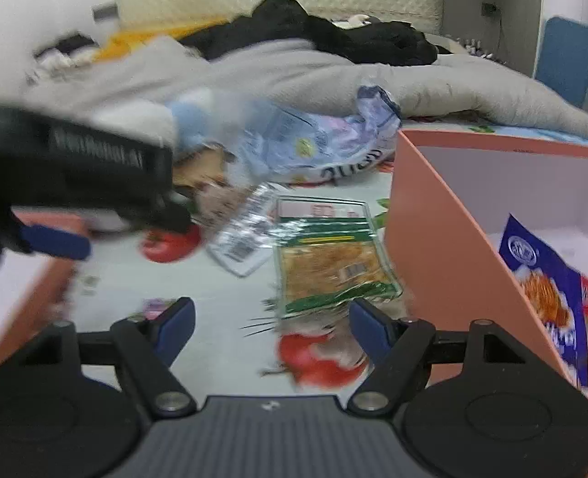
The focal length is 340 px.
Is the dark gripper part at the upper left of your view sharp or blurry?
Blurry, out of focus
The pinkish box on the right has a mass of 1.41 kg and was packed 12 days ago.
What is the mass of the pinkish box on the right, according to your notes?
The pinkish box on the right has a mass of 1.41 kg.
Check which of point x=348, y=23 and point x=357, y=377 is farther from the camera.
point x=348, y=23
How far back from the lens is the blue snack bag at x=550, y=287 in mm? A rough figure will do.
204
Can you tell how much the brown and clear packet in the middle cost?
No, I can't tell its price from the photo.
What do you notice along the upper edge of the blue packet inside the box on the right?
A jagged, zigzag edge
